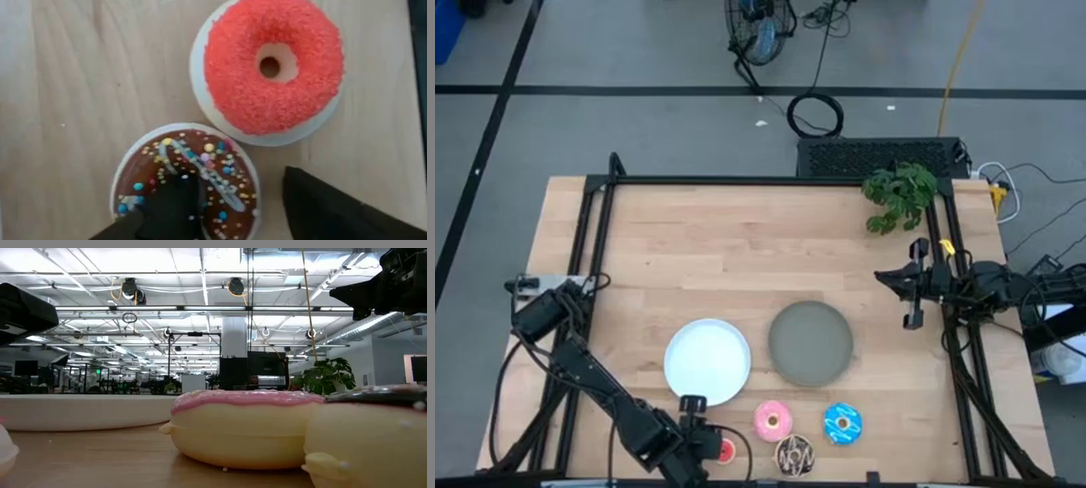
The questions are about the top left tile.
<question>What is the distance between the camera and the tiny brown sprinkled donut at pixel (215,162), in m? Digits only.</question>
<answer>0.094</answer>
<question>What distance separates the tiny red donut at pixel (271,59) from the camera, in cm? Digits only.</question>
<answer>9.5</answer>
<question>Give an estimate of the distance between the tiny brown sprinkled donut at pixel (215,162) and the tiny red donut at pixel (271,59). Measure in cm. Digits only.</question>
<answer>3.7</answer>
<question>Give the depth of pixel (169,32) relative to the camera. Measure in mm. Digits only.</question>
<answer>114</answer>
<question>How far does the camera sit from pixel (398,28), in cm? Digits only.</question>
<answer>11.5</answer>
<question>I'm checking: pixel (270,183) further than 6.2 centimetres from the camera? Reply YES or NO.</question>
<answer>YES.</answer>
